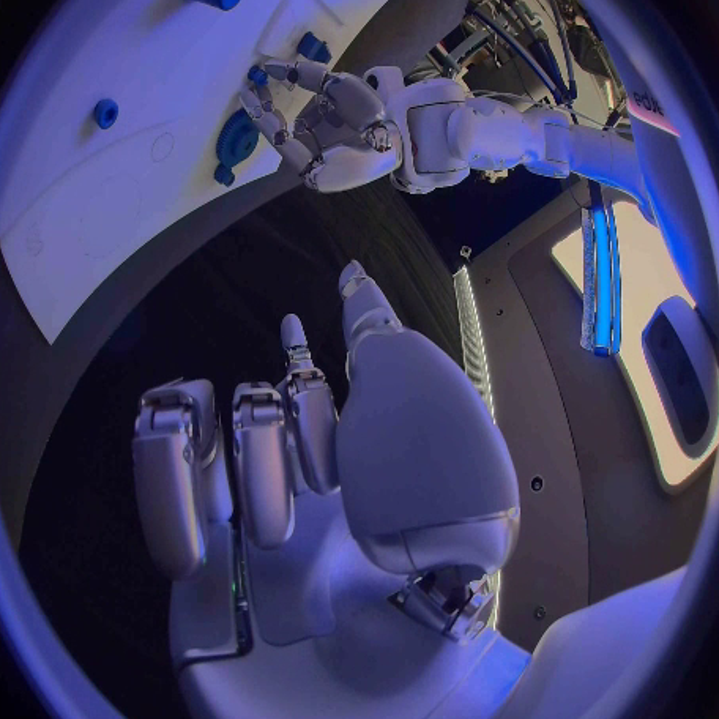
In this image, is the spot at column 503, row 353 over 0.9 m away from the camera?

Yes.

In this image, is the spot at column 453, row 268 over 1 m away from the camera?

Yes.

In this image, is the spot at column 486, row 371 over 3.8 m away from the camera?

No.

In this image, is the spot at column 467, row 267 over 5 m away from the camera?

No.

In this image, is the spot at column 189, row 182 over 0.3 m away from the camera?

No.

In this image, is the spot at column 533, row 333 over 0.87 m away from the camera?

Yes.

